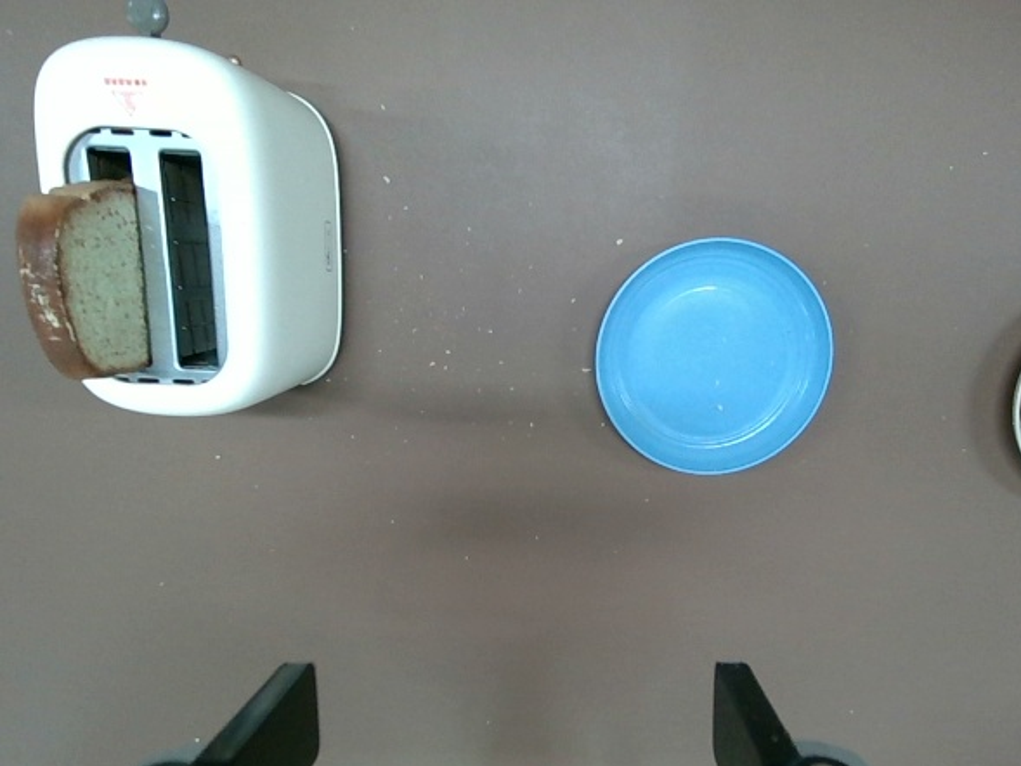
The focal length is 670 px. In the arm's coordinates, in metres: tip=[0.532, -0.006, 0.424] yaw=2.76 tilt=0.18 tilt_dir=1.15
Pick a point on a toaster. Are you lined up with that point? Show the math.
Toaster: pixel (226, 155)
Spot straight below the gripper: (551, 363)
Offset right in the image ≈ -0.184 m
Offset up in the image ≈ 0.155 m
Image right, in the arm's axes = (cos(yaw), sin(yaw)) = (cos(2.76), sin(2.76)) = (-0.928, 0.372)
Image up, in the arm's axes = (-sin(yaw), cos(yaw)) = (-0.372, -0.928)
Move = offset right × image right + offset up × image up = -0.184 × (-0.928, 0.372) + 0.155 × (-0.372, -0.928) = (0.113, -0.212) m
Target = tip + move = (0.532, -0.006) + (0.113, -0.212) = (0.645, -0.218) m
Distance to move = √(0.113² + (-0.212)²) = 0.240 m
Lined up (within 0.02 m)? 0.240 ≥ 0.02, so no
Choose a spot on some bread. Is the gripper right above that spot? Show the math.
Bread: pixel (75, 233)
Spot straight below the gripper: (551, 363)
Offset right in the image ≈ -0.241 m
Offset up in the image ≈ 0.111 m
Image right, in the arm's axes = (cos(yaw), sin(yaw)) = (cos(2.76), sin(2.76)) = (-0.928, 0.372)
Image up, in the arm's axes = (-sin(yaw), cos(yaw)) = (-0.372, -0.928)
Move = offset right × image right + offset up × image up = -0.241 × (-0.928, 0.372) + 0.111 × (-0.372, -0.928) = (0.182, -0.193) m
Target = tip + move = (0.532, -0.006) + (0.182, -0.193) = (0.714, -0.199) m
Distance to move = √(0.182² + (-0.193)²) = 0.265 m
Lined up (within 0.02 m)? 0.265 ≥ 0.02, so no
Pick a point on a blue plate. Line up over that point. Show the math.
Blue plate: pixel (715, 342)
Spot straight below the gripper: (551, 363)
Offset right in the image ≈ 0.140 m
Offset up in the image ≈ 0.017 m
Image right, in the arm's axes = (cos(yaw), sin(yaw)) = (cos(2.76), sin(2.76)) = (-0.928, 0.372)
Image up, in the arm's axes = (-sin(yaw), cos(yaw)) = (-0.372, -0.928)
Move = offset right × image right + offset up × image up = 0.140 × (-0.928, 0.372) + 0.017 × (-0.372, -0.928) = (-0.136, 0.036) m
Target = tip + move = (0.532, -0.006) + (-0.136, 0.036) = (0.396, 0.030) m
Distance to move = √((-0.136)² + 0.036²) = 0.141 m
Lined up before the move (within 0.02 m)? 0.141 ≥ 0.02, so no
